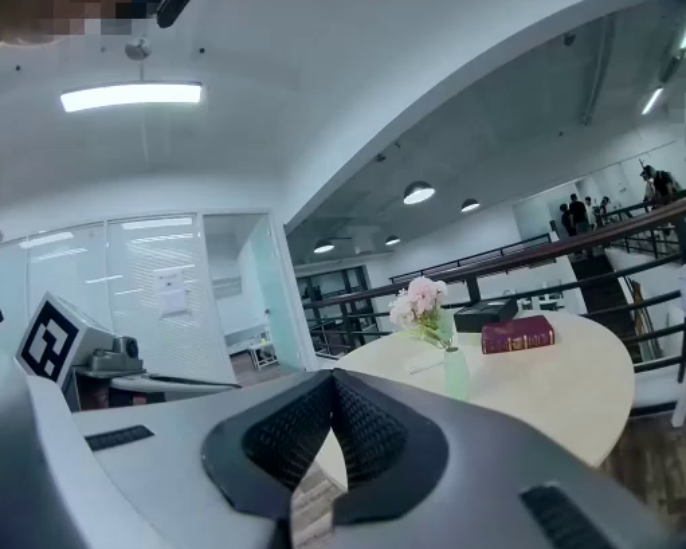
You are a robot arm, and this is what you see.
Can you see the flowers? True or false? True.
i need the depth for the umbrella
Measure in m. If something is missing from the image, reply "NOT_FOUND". NOT_FOUND
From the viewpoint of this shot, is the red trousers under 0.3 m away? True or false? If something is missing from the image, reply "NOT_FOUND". NOT_FOUND
